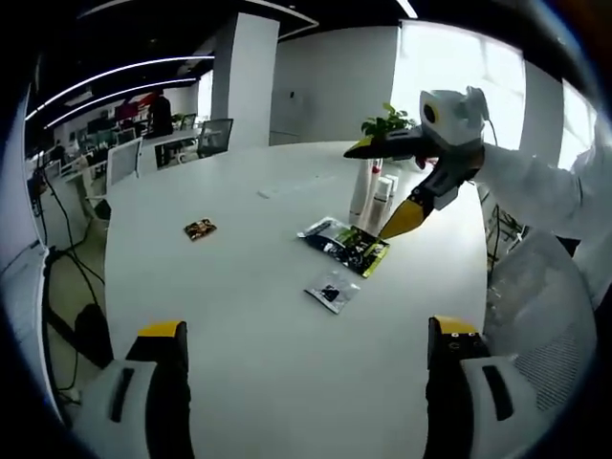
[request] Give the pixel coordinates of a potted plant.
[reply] [386, 122]
